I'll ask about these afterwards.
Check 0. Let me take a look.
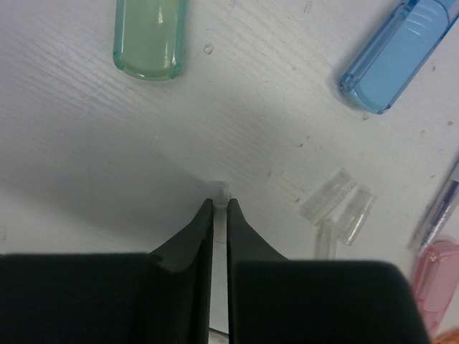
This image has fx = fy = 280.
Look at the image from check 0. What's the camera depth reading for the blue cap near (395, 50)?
12.0 centimetres

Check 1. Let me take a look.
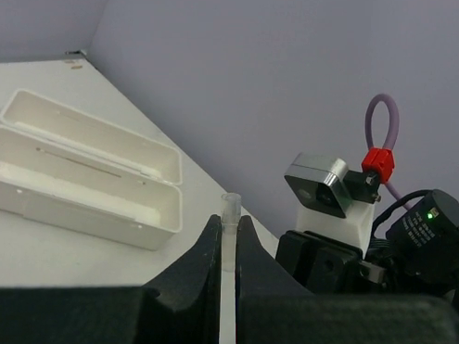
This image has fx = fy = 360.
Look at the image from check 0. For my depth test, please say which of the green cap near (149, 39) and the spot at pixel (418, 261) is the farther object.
the spot at pixel (418, 261)

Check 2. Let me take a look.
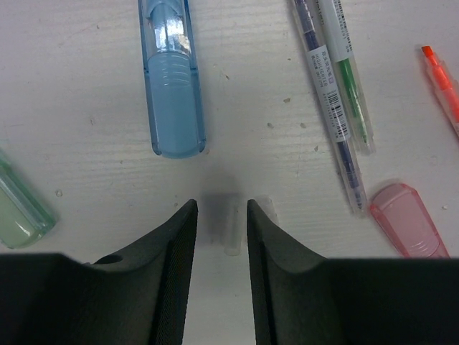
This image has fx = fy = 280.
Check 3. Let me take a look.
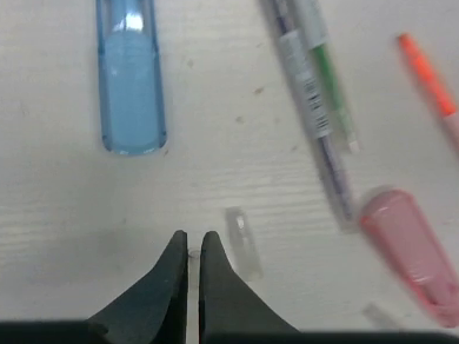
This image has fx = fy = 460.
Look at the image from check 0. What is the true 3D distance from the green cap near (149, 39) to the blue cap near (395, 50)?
10.3 centimetres

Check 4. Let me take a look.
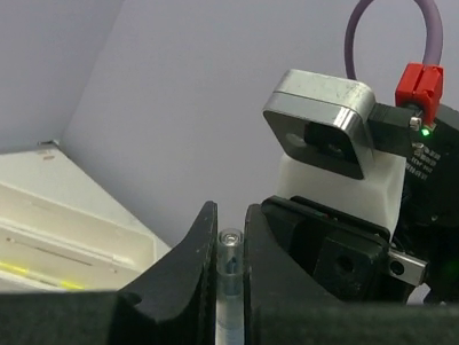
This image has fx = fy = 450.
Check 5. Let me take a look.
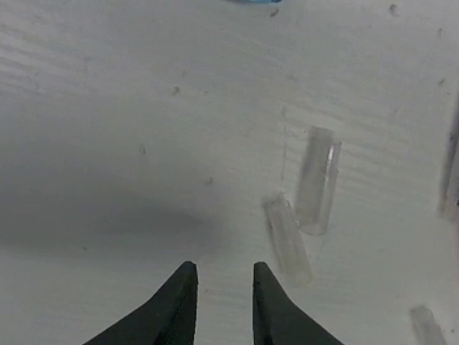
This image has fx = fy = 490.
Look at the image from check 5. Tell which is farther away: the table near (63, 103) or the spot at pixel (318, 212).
the spot at pixel (318, 212)

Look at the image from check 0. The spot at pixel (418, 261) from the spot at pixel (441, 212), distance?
3.7 centimetres

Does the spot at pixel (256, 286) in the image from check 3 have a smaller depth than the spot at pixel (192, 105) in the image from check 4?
yep

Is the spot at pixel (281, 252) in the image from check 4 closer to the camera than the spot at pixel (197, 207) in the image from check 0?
yep

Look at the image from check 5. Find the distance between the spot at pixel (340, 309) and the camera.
18.9 centimetres

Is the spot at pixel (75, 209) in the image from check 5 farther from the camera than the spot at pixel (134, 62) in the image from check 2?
yep

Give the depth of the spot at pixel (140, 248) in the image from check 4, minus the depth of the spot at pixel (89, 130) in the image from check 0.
65.3 centimetres

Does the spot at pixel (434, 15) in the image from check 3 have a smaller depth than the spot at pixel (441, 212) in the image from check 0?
nope

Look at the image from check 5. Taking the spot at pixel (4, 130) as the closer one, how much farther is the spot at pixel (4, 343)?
2.9 centimetres

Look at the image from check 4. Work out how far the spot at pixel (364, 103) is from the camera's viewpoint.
16.9 centimetres

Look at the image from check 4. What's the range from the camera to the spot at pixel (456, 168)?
22.1 centimetres

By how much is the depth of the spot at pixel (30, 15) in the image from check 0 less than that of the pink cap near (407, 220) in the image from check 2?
5.3 centimetres

